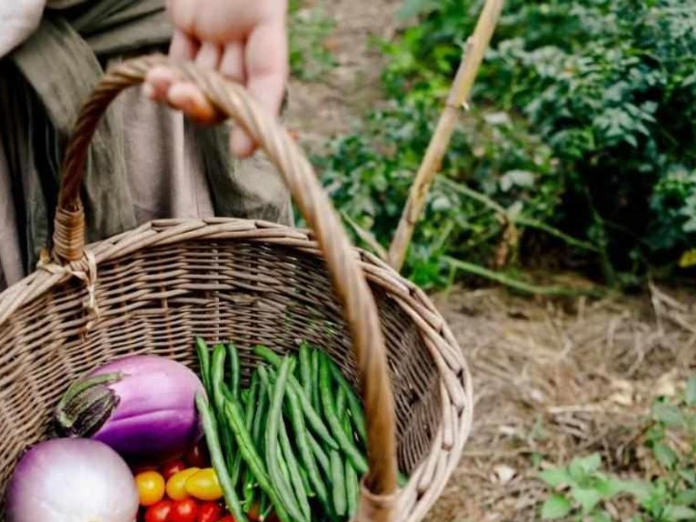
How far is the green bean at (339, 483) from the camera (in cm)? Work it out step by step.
Edge pixels: (336, 451), (340, 516)
Physical size ≈ 4.5 cm
Size in pixels = √((340 - 336)² + (516 - 451)²) = 65 px
Focal length ≈ 1510 px
Distance = focal length · physical size / size in pixels = 1510 · 4.5 / 65 = 104.5 cm
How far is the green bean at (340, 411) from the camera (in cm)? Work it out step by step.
Edge pixels: (330, 358), (353, 468)
Physical size ≈ 8.2 cm
Size in pixels = √((353 - 330)² + (468 - 358)²) = 112 px
Distance = focal length · physical size / size in pixels = 1510 · 8.2 / 112 = 110.6 cm
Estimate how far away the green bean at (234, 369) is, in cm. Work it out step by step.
Edge pixels: (232, 344), (235, 395)
Physical size ≈ 4.0 cm
Size in pixels = √((235 - 232)² + (395 - 344)²) = 51 px
Distance = focal length · physical size / size in pixels = 1510 · 4.0 / 51 = 118.4 cm
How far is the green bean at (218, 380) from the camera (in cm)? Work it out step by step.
Edge pixels: (219, 344), (217, 407)
Physical size ≈ 4.9 cm
Size in pixels = √((219 - 217)² + (407 - 344)²) = 63 px
Distance = focal length · physical size / size in pixels = 1510 · 4.9 / 63 = 117.4 cm
